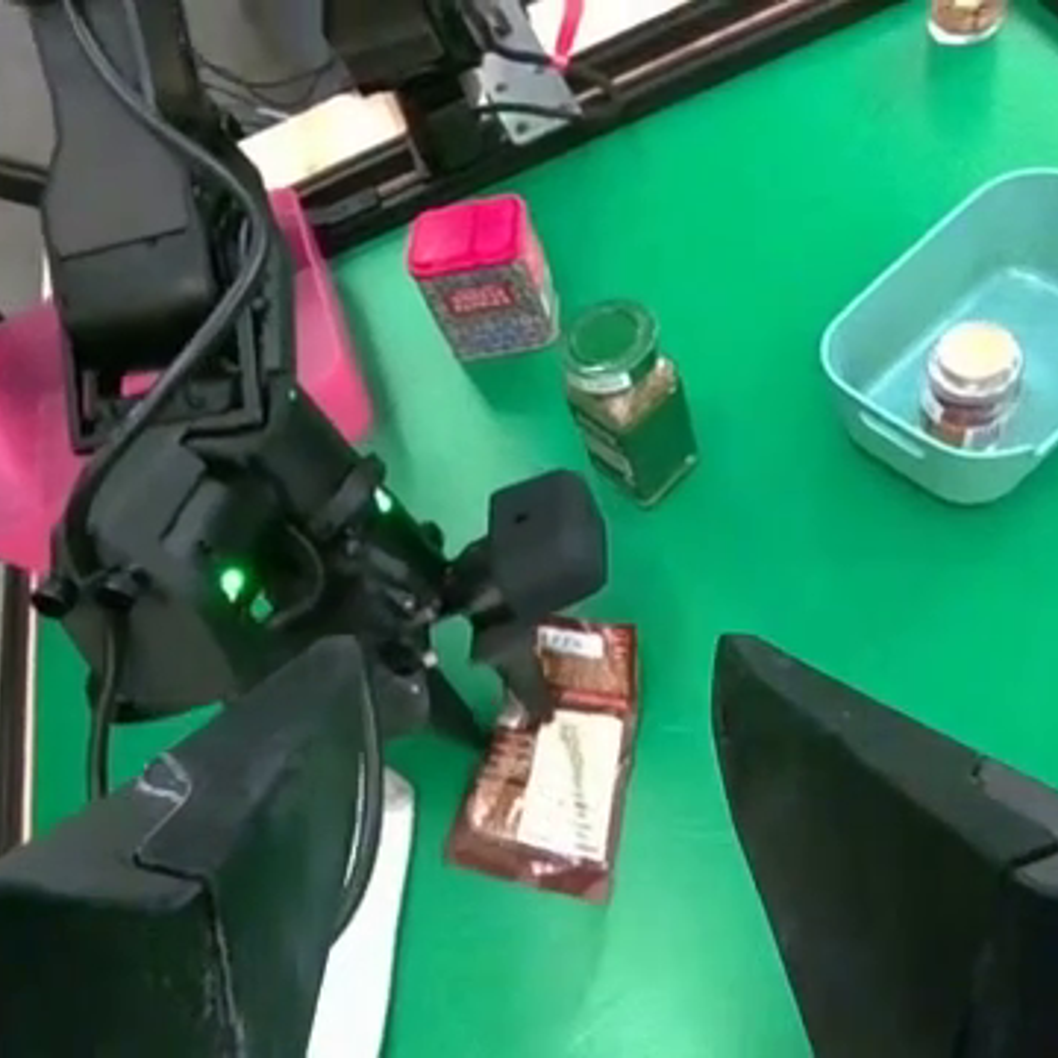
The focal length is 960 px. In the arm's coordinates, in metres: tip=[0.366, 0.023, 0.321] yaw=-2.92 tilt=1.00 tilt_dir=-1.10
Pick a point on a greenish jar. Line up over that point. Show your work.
Greenish jar: at (627, 398)
Where the gripper would land: (797, 1019)
Error right in the image: about -0.022 m
Error up in the image: about 0.238 m
Image right, in the arm's axes = (cos(yaw), sin(yaw)) = (cos(-2.92), sin(-2.92)) = (-0.976, -0.220)
Image up, in the arm's axes = (-sin(yaw), cos(yaw)) = (0.220, -0.976)
Move = error right * image right + error up * image up = -0.022 * (-0.976, -0.220) + 0.238 * (0.220, -0.976) = (0.074, -0.227) m
Goal = tip + move = (0.366, 0.023) + (0.074, -0.227) = (0.440, -0.204) m
Length of the move = sqrt(0.074^2 + (-0.227)^2) = 0.239 m
Lined up before the move (within 0.02 m)? 0.239 >= 0.02, so no
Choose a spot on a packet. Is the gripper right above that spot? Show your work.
Packet: at (545, 771)
Where the gripper would land: (797, 1019)
Error right in the image: about -0.090 m
Error up in the image: about 0.103 m
Image right, in the arm's axes = (cos(yaw), sin(yaw)) = (cos(-2.92), sin(-2.92)) = (-0.976, -0.220)
Image up, in the arm's axes = (-sin(yaw), cos(yaw)) = (0.220, -0.976)
Move = error right * image right + error up * image up = -0.090 * (-0.976, -0.220) + 0.103 * (0.220, -0.976) = (0.111, -0.081) m
Goal = tip + move = (0.366, 0.023) + (0.111, -0.081) = (0.477, -0.058) m
Length of the move = sqrt(0.111^2 + (-0.081)^2) = 0.137 m
Lined up (within 0.02 m)? 0.137 >= 0.02, so no
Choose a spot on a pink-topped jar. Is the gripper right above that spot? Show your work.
Pink-topped jar: at (486, 283)
Where the gripper would land: (797, 1019)
Error right in the image: about -0.094 m
Error up in the image: about 0.360 m
Image right, in the arm's axes = (cos(yaw), sin(yaw)) = (cos(-2.92), sin(-2.92)) = (-0.976, -0.220)
Image up, in the arm's axes = (-sin(yaw), cos(yaw)) = (0.220, -0.976)
Move = error right * image right + error up * image up = -0.094 * (-0.976, -0.220) + 0.360 * (0.220, -0.976) = (0.171, -0.331) m
Goal = tip + move = (0.366, 0.023) + (0.171, -0.331) = (0.537, -0.308) m
Length of the move = sqrt(0.171^2 + (-0.331)^2) = 0.373 m
Lined up (within 0.02 m)? 0.373 >= 0.02, so no
